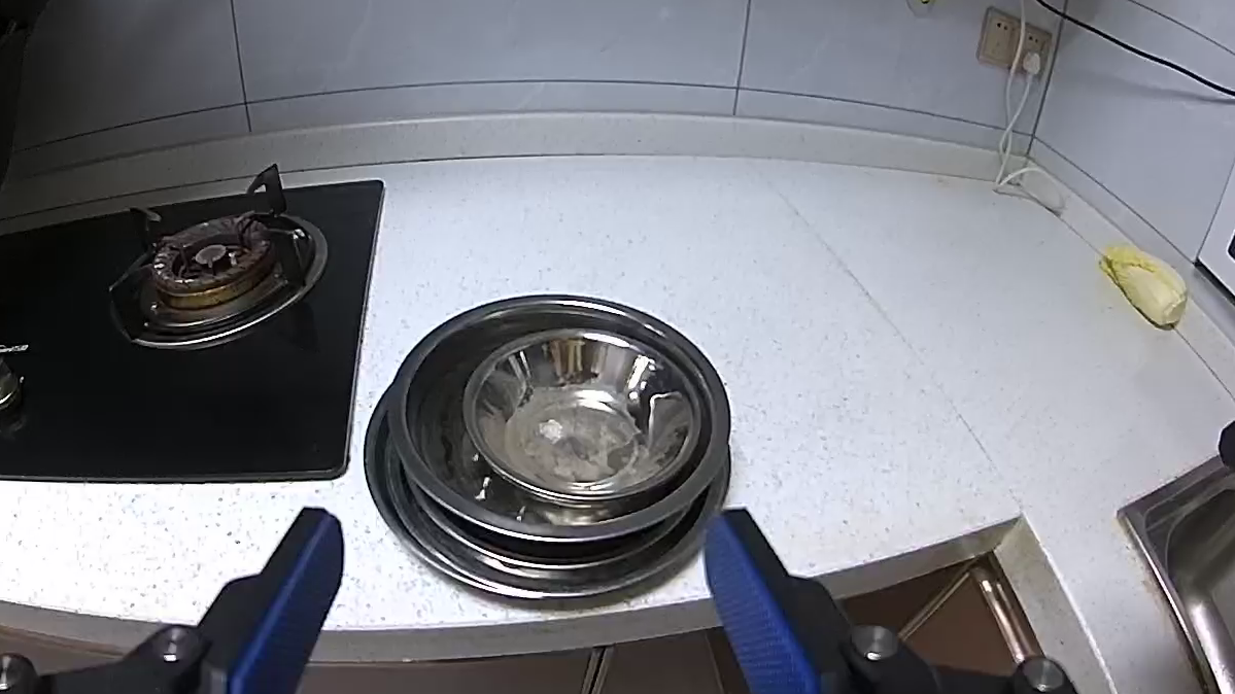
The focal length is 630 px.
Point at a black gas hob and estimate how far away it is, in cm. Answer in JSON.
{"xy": [39, 385], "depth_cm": 40.6}
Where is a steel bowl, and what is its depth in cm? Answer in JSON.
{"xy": [434, 446], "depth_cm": 33.8}
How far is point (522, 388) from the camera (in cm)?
38.4
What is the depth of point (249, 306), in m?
0.48
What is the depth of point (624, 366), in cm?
38.1
